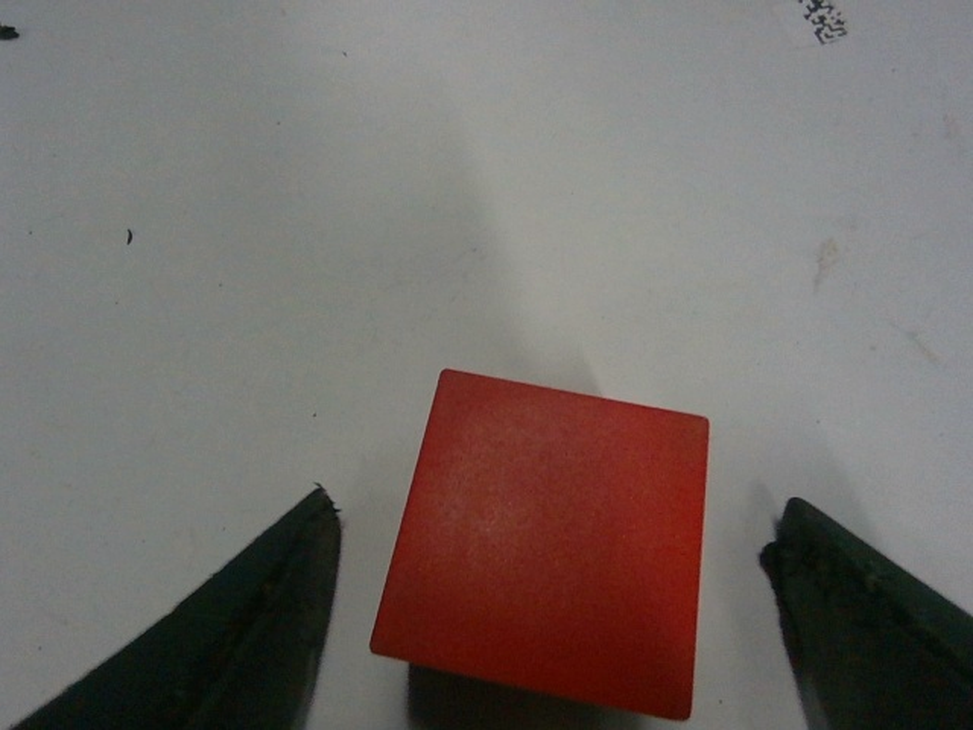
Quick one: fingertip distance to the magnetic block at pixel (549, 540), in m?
0.02 m.
